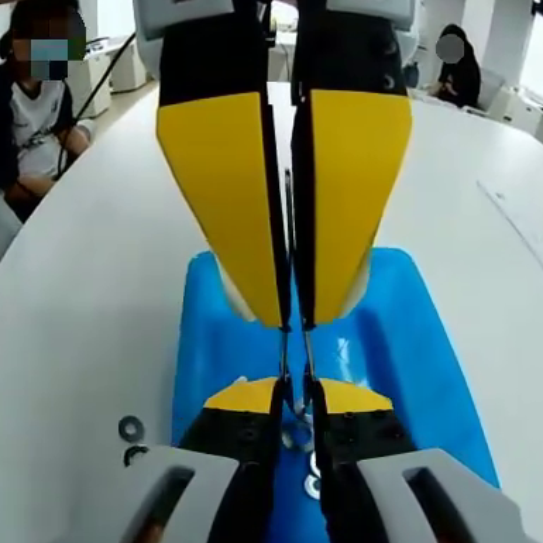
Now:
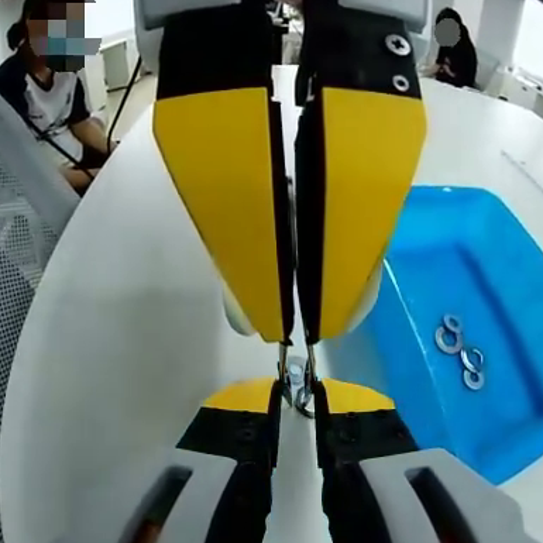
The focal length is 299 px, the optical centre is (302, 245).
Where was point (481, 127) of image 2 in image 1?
[460, 152]
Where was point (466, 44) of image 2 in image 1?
[470, 62]
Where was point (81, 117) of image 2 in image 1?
[67, 125]
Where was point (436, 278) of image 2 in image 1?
[317, 354]
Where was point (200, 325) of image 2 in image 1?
[72, 367]
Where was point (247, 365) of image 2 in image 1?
[96, 413]
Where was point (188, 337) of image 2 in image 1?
[61, 377]
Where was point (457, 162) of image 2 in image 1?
[411, 197]
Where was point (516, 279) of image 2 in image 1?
[419, 371]
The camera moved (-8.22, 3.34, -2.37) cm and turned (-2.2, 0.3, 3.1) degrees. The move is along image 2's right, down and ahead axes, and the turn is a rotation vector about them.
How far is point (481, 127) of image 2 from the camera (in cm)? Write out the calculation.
Match in image 1: (460, 152)
Lens distortion: too large to triangulate
Depth ≈ 46.9 cm
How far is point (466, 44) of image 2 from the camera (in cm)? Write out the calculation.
Match in image 1: (470, 62)
Lens distortion: too large to triangulate
Depth ≈ 152.9 cm
